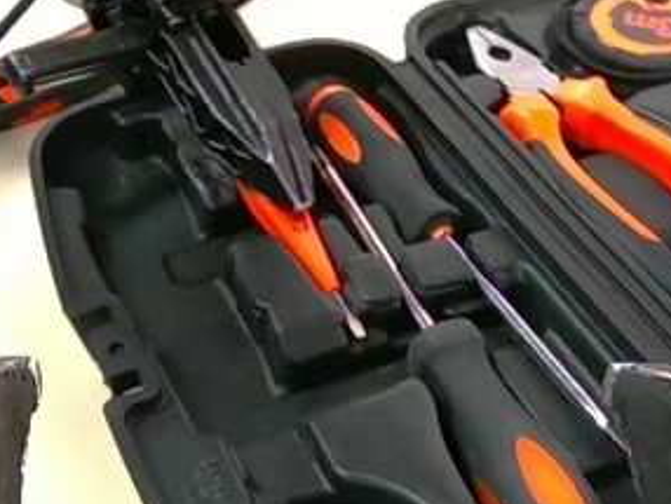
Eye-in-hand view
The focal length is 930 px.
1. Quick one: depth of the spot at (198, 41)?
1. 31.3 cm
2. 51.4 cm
1
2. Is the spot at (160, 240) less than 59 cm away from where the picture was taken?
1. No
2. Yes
2
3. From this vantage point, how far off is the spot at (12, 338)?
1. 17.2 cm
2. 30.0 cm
2
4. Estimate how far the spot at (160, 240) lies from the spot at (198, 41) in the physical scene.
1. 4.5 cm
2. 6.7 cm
2
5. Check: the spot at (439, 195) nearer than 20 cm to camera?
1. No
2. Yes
1
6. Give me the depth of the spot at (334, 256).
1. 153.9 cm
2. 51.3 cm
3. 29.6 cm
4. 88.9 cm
3
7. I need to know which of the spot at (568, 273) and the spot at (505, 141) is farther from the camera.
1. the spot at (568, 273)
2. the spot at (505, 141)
2
